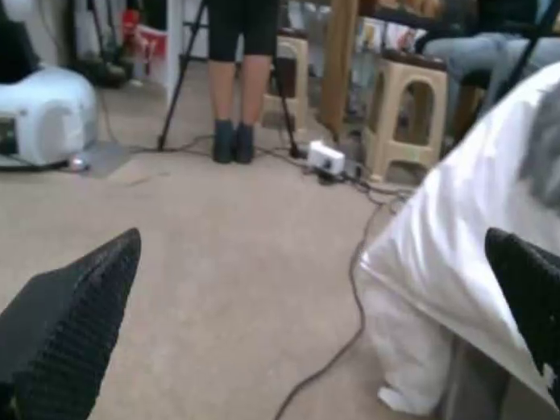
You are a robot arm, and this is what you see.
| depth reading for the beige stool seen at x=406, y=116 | 1.86 meters. |
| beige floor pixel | x=213, y=268 |
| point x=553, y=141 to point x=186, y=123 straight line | 1.86 meters. |
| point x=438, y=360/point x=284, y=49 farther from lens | Point x=284, y=49. |
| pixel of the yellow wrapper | Not visible. |
